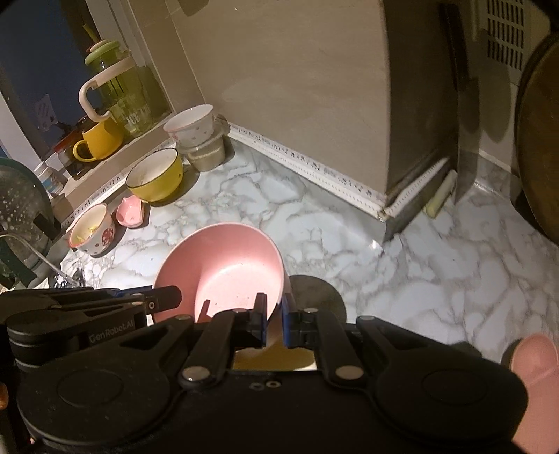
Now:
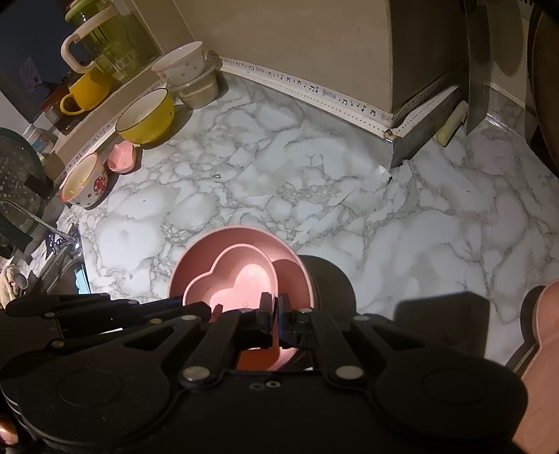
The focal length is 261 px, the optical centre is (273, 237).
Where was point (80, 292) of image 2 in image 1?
hidden
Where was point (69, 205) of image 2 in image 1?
[74, 249]
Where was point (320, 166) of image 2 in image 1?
[318, 240]
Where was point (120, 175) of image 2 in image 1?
[127, 228]
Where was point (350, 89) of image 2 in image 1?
[350, 170]
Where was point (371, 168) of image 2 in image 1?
[365, 243]
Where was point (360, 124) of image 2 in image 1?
[357, 204]
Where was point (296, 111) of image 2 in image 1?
[298, 185]
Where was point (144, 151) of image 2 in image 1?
[152, 208]
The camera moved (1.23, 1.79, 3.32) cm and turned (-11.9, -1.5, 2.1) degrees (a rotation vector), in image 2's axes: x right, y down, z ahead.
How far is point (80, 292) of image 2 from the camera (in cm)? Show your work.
Match in image 1: hidden, so can't triangulate
Depth ≈ 37.9 cm
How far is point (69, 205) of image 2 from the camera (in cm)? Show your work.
Match in image 1: (74, 249)
Lens distortion: too large to triangulate
Depth ≈ 47.8 cm
